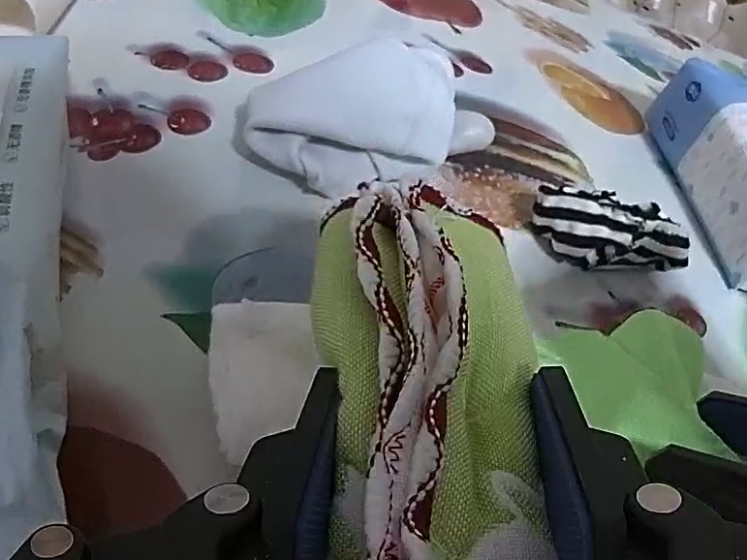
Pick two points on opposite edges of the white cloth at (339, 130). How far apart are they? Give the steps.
Physical size: about 8.0 cm
Edges: (265, 161), (454, 84)
Size in the image = sqrt((454 - 265)^2 + (161 - 84)^2) = 204 px
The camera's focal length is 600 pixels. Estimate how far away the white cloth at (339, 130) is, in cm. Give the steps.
Distance from the camera = focal length * physical size / size in the image = 600 * 8.0 / 204 = 23.5 cm
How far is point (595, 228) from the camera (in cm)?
23.8
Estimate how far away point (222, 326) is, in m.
0.162
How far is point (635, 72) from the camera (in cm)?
44.3
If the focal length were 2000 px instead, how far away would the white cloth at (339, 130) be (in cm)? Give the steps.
Distance from the camera = focal length * physical size / size in the image = 2000 * 8.0 / 204 = 78.4 cm
